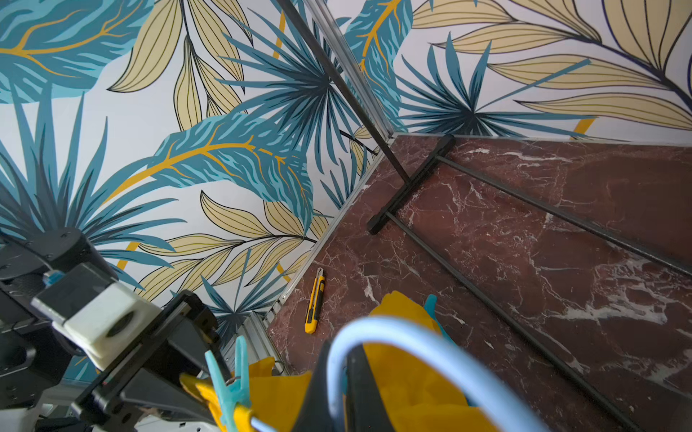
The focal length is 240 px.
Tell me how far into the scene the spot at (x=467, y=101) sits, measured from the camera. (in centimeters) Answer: 59.0
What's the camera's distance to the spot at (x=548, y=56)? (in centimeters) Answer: 42.3
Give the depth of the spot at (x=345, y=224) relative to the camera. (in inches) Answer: 29.0
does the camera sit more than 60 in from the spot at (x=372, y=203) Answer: no
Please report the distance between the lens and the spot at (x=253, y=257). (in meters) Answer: 0.723
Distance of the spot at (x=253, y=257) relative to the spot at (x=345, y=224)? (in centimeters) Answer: 28.9
